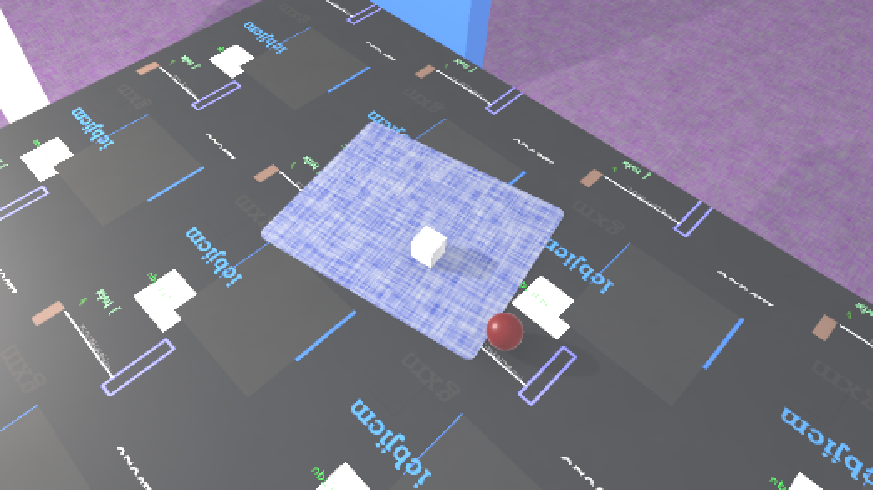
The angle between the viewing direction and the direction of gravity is 36°.
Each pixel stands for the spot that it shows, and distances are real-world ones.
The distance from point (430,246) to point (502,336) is 5 inches.
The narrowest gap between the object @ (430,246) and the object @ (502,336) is 4 inches.
